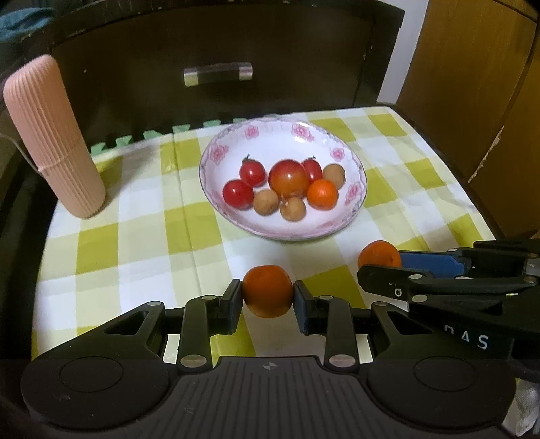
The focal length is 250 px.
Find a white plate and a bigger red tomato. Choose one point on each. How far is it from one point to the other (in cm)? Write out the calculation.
White plate: at (270, 140), depth ≈ 31.1 cm
Bigger red tomato: at (287, 177), depth ≈ 24.3 cm
Gap in the image plane ≈ 6.4 cm
Depth gap = 31.1 - 24.3 = 6.8 cm
Total distance = √(gap in the image plane² + depth gap²) = √(6.4² + 6.8²) = 9.3 cm
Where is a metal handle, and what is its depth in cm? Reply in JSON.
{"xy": [222, 72], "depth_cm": 27.1}
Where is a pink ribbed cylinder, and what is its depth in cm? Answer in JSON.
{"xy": [59, 162], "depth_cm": 16.6}
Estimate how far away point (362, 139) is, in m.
0.345
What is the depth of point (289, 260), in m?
0.240
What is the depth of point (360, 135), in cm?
34.9
